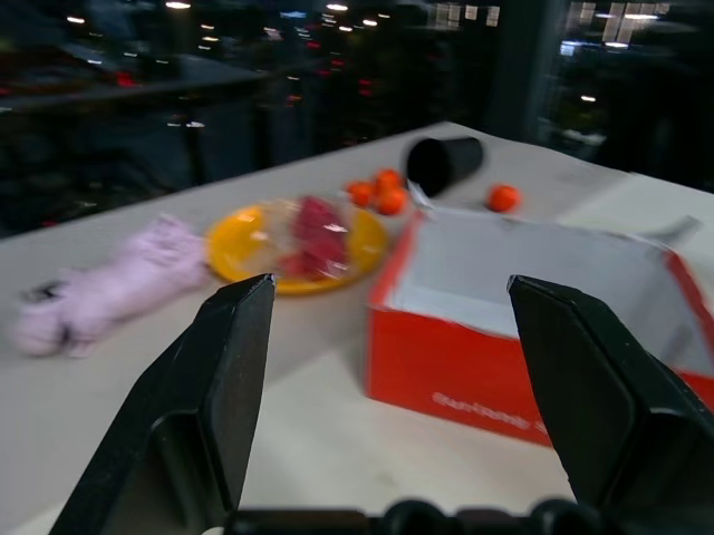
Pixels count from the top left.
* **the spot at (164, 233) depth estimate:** 15 in
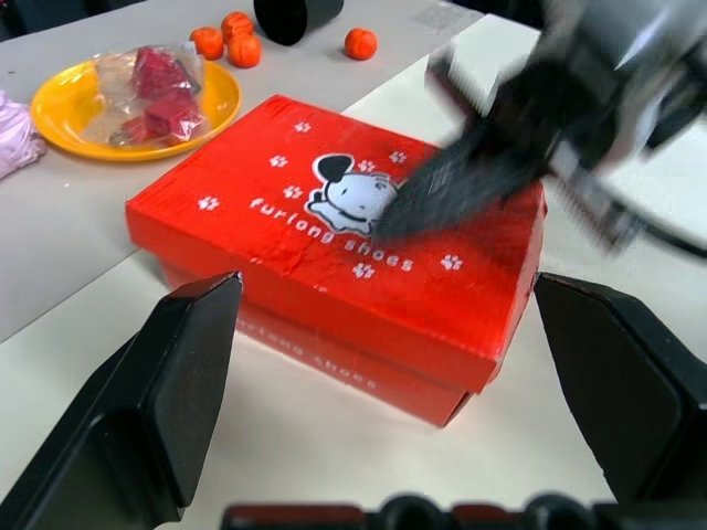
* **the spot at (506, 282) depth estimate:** 8 in
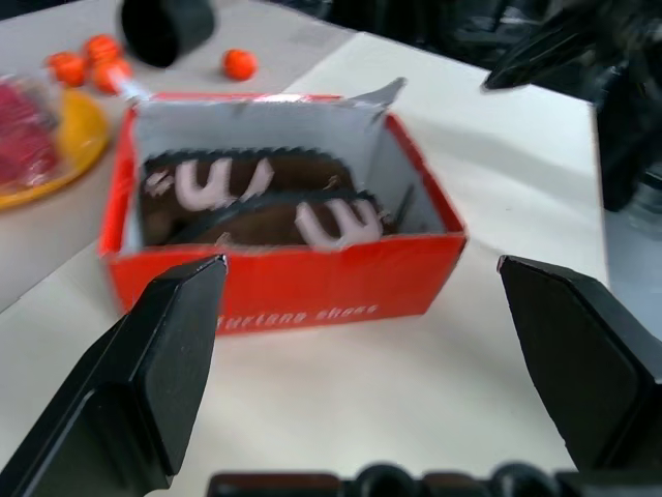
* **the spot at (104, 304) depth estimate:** 10 in
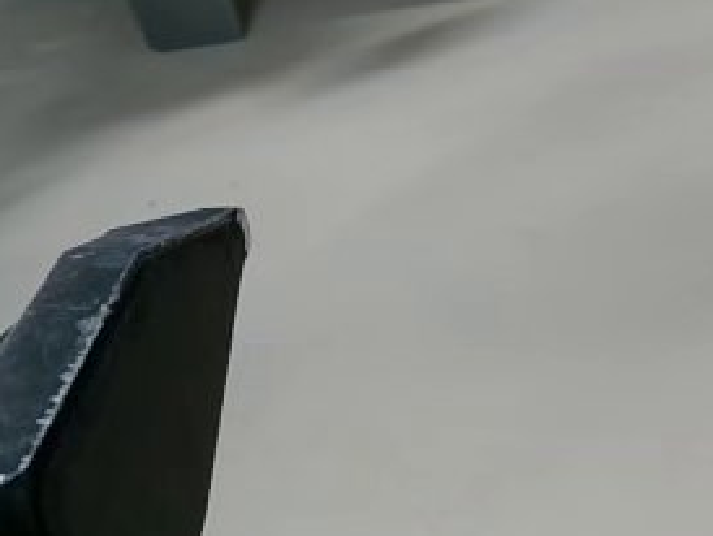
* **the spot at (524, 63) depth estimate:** 15 in
